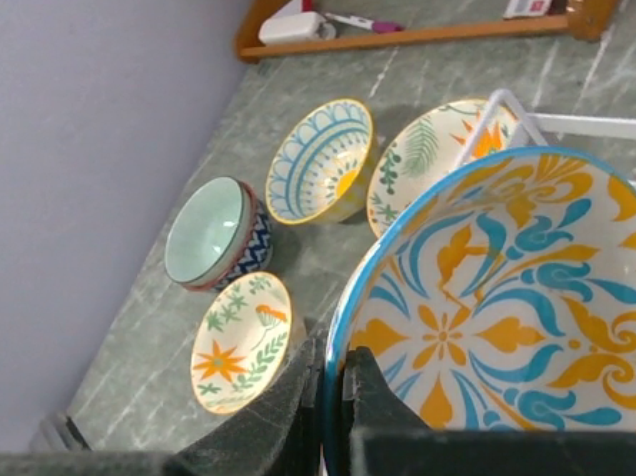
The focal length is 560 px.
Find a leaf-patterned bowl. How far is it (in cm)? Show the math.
Location: (247, 332)
Edges: (197, 400), (283, 286)
Size in the image = sqrt((283 - 197)^2 + (400 - 286)^2) = 143 px
True size: about 11.9 cm
Depth = focal length * true size / size in the image = 560 * 11.9 / 143 = 46.6 cm
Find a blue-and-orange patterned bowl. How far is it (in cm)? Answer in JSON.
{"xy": [512, 305], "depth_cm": 19.3}
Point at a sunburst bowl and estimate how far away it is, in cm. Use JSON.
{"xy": [320, 167], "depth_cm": 53.9}
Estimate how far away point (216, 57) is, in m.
0.76
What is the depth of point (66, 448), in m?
0.68
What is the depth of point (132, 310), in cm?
71.4
